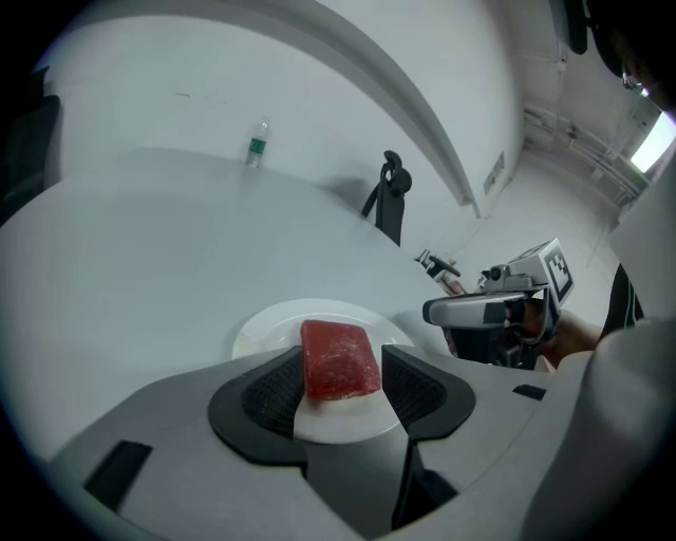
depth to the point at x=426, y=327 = 24.0 centimeters.
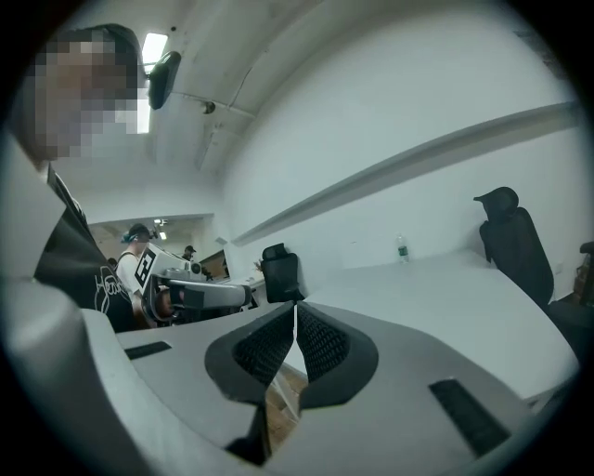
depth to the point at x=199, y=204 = 244.0 centimeters.
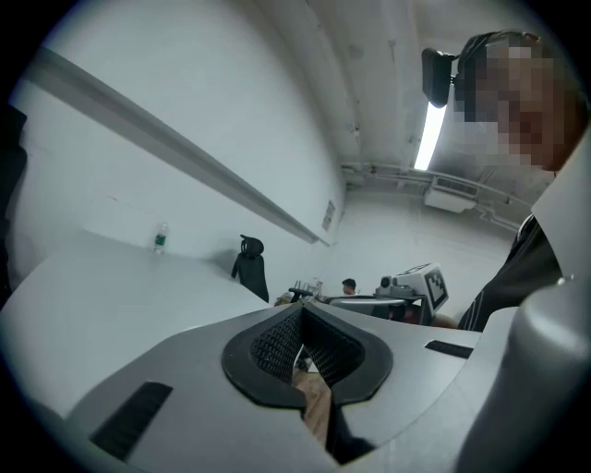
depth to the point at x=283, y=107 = 111.2 centimeters.
